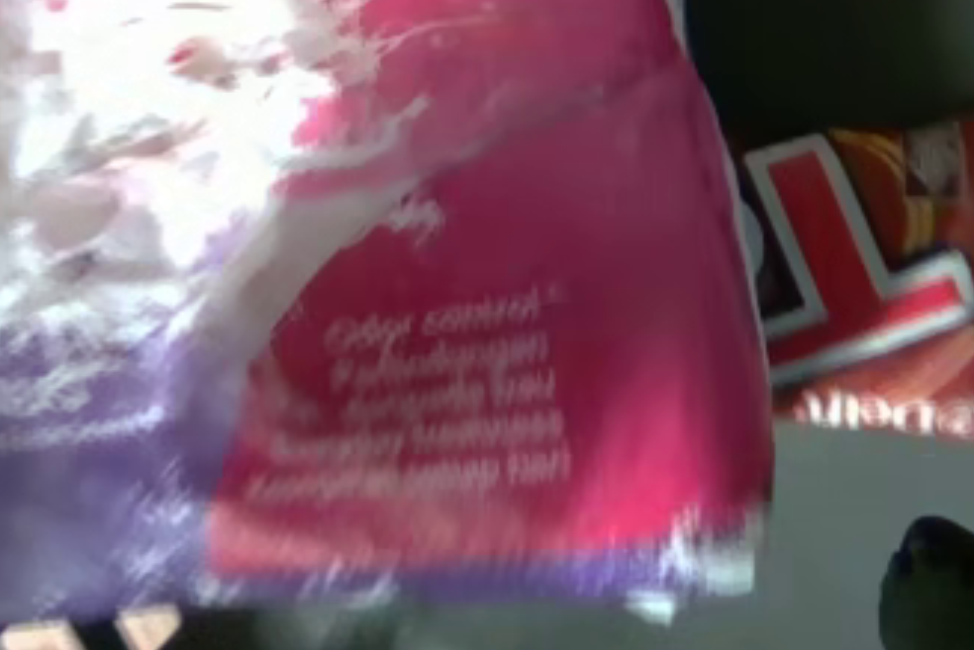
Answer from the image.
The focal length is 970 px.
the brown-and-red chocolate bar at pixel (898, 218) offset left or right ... 7 centimeters right.
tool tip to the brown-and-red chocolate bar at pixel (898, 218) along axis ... 5 centimeters.
